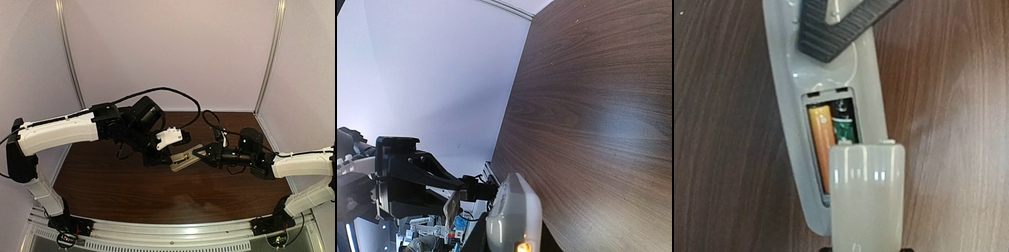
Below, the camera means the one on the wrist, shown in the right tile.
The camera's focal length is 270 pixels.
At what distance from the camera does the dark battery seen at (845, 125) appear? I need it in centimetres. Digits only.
12.1
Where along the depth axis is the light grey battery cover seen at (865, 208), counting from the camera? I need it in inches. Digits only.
3.3
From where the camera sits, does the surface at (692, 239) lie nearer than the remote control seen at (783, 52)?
No.
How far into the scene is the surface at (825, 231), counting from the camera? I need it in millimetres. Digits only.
136
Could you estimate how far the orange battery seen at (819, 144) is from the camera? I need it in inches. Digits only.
4.8
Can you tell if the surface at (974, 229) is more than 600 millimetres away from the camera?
No.
